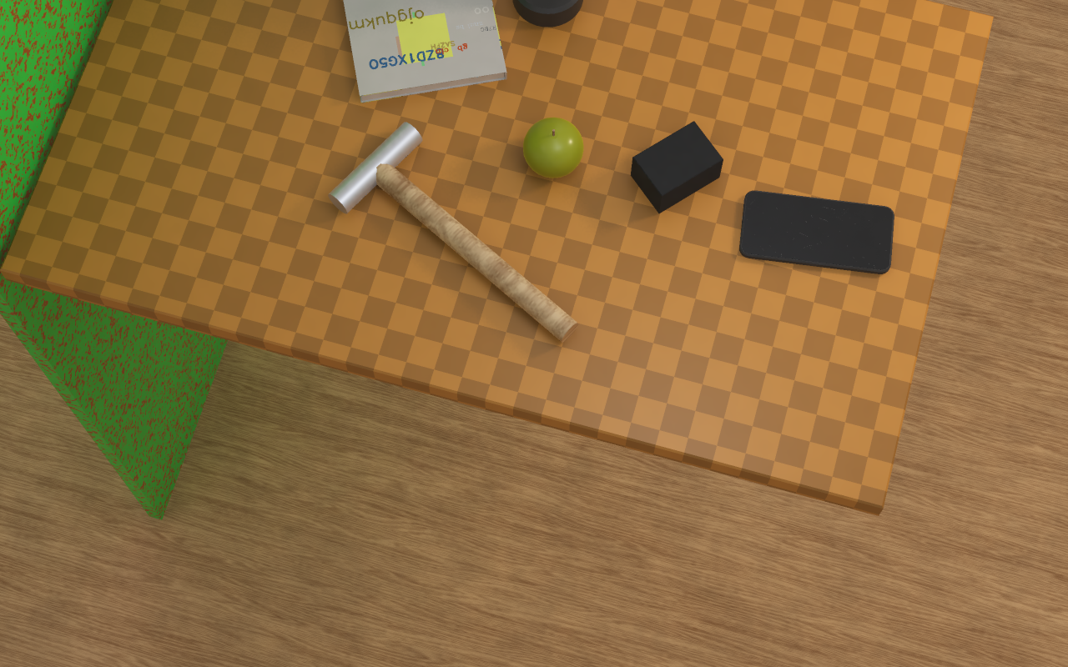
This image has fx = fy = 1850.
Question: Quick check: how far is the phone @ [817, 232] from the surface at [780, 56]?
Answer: My estimate is 0.7 ft.

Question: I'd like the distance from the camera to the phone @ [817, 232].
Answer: Estimated at 6.1 ft.

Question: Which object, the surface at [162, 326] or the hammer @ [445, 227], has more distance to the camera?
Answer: It's the surface at [162, 326].

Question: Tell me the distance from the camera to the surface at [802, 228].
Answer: Depth: 6.1 ft.

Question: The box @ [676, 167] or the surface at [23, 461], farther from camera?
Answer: The surface at [23, 461], it's more distant.

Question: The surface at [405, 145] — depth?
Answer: I'd say 6.2 ft.

